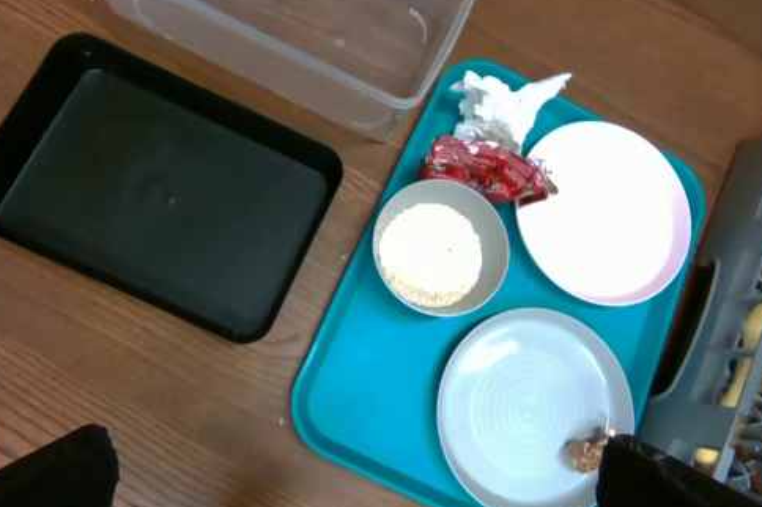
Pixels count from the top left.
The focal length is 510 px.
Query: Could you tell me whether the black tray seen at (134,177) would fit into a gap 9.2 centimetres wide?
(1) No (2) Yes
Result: (1) No
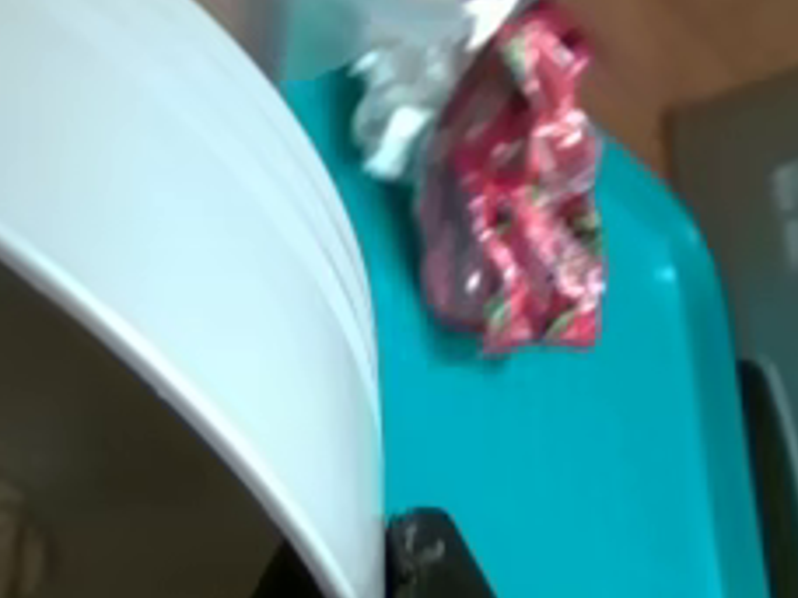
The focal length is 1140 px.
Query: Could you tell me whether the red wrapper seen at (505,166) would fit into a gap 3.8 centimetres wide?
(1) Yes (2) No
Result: (2) No
